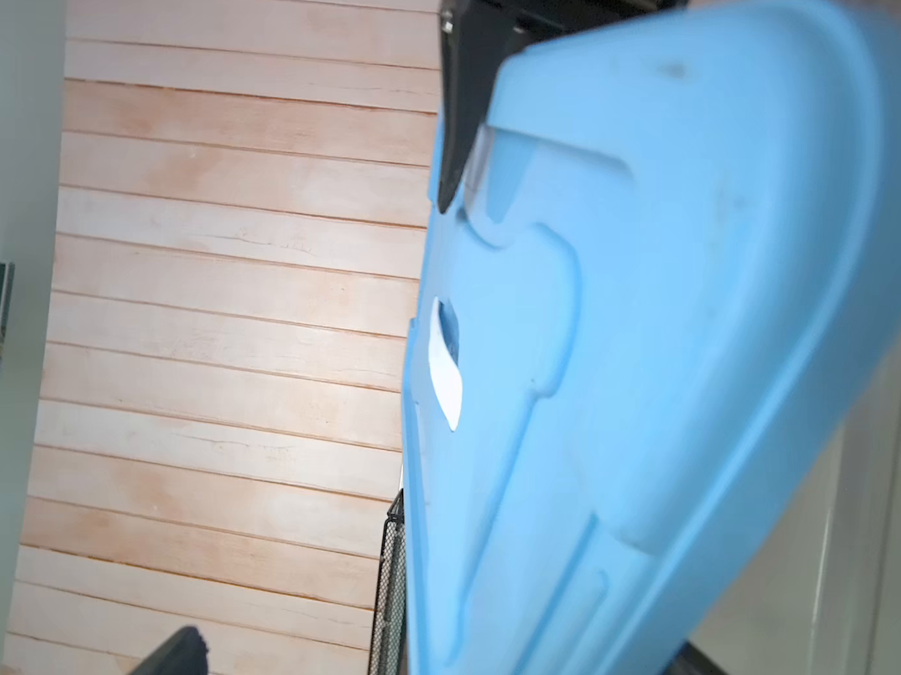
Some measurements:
Are my finger tips less than 41 millimetres off from the blue lid at pixel (686, 241)? Yes or no? Answer: no
